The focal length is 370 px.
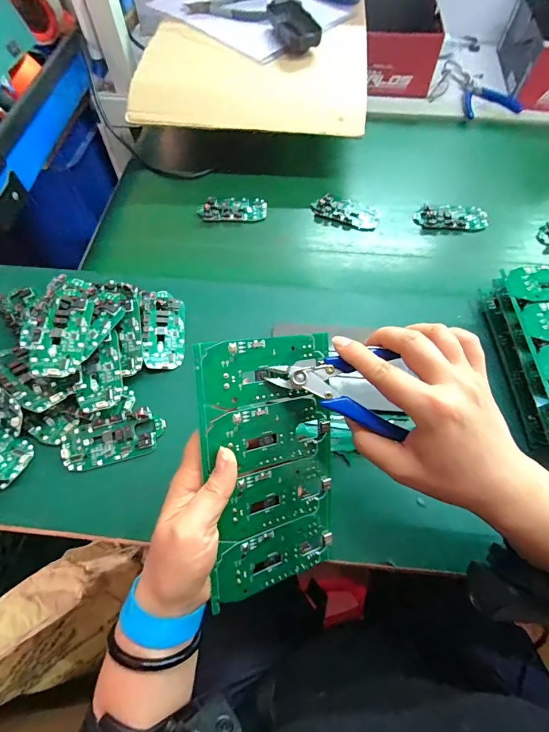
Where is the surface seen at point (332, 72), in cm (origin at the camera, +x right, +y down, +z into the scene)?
(8.3, -41.8, 52.7)

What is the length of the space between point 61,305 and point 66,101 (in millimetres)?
416

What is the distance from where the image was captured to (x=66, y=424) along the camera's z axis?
37.7 centimetres

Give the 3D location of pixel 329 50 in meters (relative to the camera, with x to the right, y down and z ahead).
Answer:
(0.081, -0.465, 0.544)

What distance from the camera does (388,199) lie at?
26.62 inches

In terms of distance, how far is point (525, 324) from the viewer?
1.217 ft

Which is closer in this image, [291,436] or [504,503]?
[504,503]

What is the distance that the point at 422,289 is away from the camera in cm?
46.3

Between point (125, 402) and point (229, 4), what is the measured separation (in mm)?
655

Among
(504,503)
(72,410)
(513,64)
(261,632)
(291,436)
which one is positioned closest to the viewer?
(504,503)

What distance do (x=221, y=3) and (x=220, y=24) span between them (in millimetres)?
56

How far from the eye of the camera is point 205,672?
1.273 feet

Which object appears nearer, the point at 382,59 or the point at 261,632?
the point at 261,632

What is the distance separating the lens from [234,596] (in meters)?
0.266

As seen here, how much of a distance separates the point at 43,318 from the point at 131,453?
0.158 m

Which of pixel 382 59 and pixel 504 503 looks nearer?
pixel 504 503

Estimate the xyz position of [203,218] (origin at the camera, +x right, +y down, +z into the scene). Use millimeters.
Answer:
(-100, -208, 522)

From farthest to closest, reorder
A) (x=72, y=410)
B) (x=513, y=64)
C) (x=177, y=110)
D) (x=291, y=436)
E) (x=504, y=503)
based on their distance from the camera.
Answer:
1. (x=513, y=64)
2. (x=177, y=110)
3. (x=72, y=410)
4. (x=291, y=436)
5. (x=504, y=503)

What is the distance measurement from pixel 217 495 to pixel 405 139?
0.693m

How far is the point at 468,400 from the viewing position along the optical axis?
0.224 metres

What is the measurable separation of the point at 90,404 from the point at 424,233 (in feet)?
1.554

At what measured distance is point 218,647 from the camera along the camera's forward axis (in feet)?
1.369

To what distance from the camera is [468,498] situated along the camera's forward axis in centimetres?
23.0
